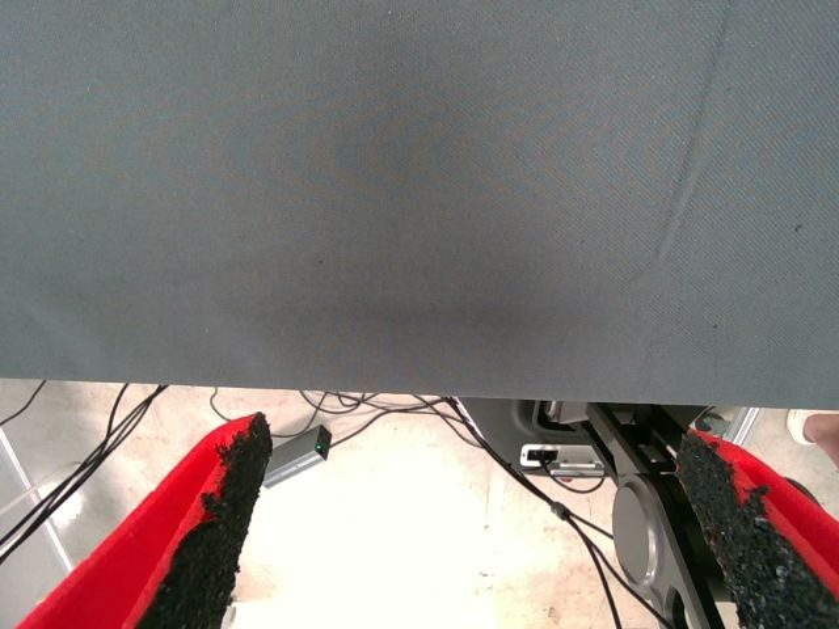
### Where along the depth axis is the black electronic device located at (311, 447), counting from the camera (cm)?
133 centimetres

